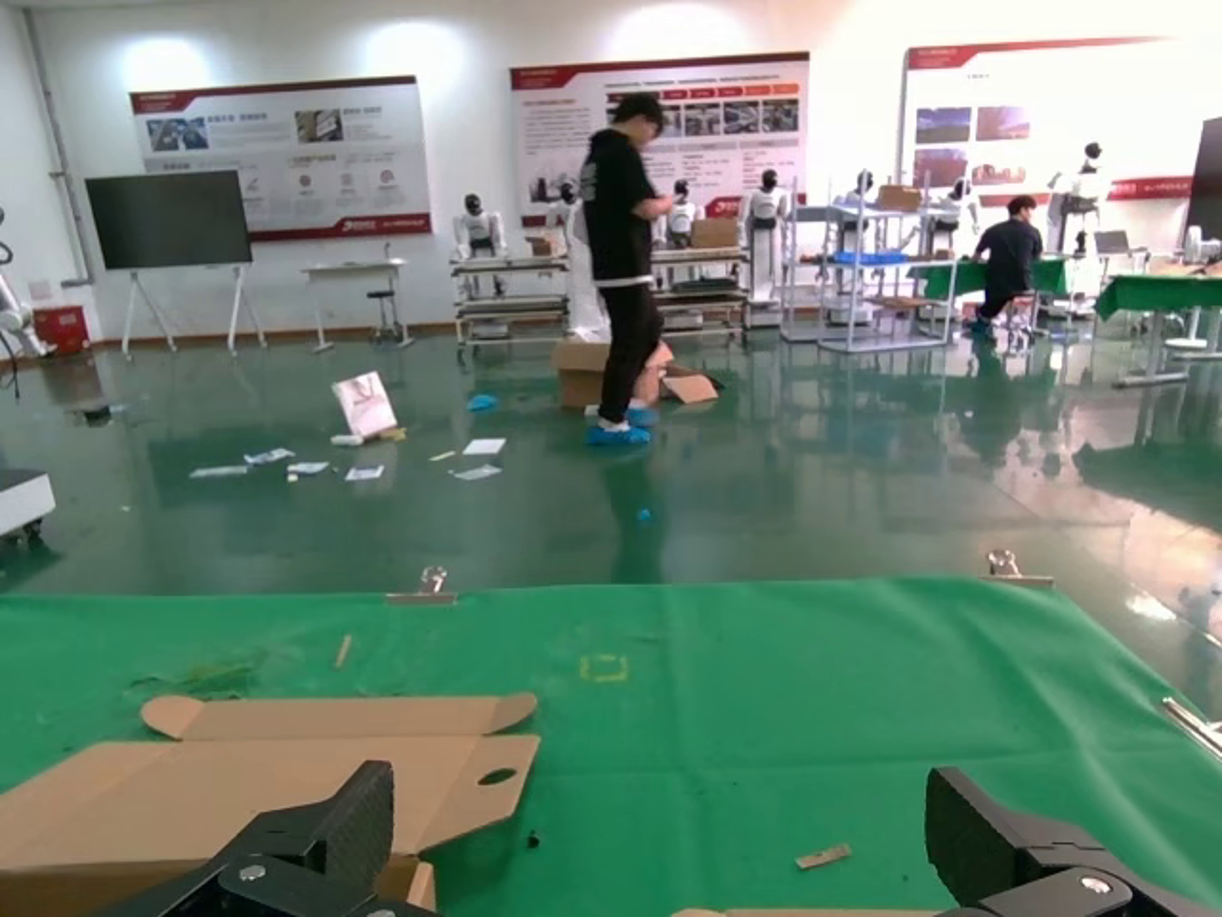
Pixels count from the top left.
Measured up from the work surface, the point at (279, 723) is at 0.000 m.
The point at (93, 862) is 0.044 m above the work surface.
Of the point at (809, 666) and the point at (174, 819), the point at (809, 666) is lower.
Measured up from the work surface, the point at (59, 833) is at 0.038 m.
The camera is 0.344 m above the work surface.
